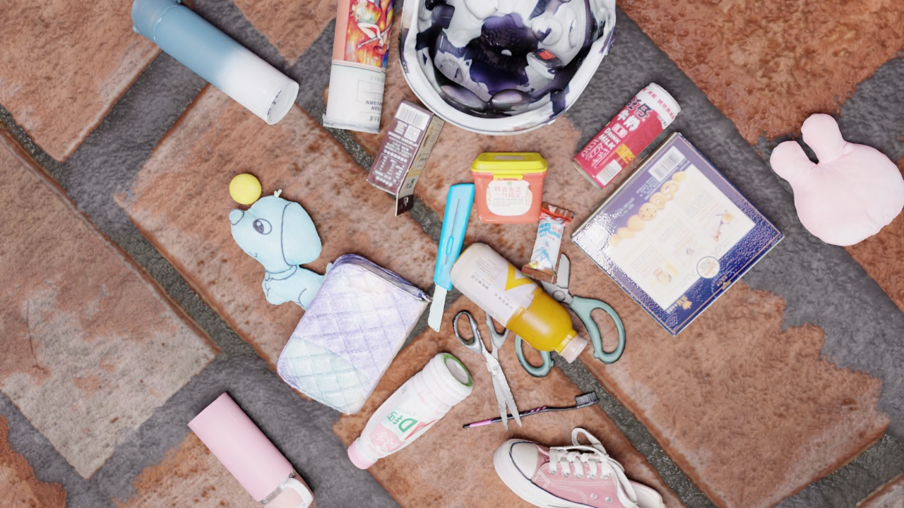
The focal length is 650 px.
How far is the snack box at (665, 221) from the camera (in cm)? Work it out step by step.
Edges: (622, 289), (730, 182)
Physical span ≈ 18.7 cm
Apparent span = √((730 − 622)² + (289 − 182)²) = 152 px
Distance from the camera = focal length × physical span / apparent span = 650 × 18.7 / 152 = 80.0 cm
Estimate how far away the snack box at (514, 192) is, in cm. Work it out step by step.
Edges: (471, 172), (546, 172)
Physical span ≈ 9.3 cm
Apparent span = 546 − 471 = 75 px
Distance from the camera = focal length × physical span / apparent span = 650 × 9.3 / 75 = 80.6 cm
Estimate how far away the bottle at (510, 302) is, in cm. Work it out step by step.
Edges: (458, 256), (581, 353)
Physical span ≈ 19.5 cm
Apparent span = √((581 − 458)² + (353 − 256)²) = 157 px
Distance from the camera = focal length × physical span / apparent span = 650 × 19.5 / 157 = 80.7 cm
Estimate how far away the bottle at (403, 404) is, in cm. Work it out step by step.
Edges: (353, 464), (465, 366)
Physical span ≈ 20.0 cm
Apparent span = √((465 − 353)² + (464 − 366)²) = 149 px
Distance from the camera = focal length × physical span / apparent span = 650 × 20.0 / 149 = 87.2 cm
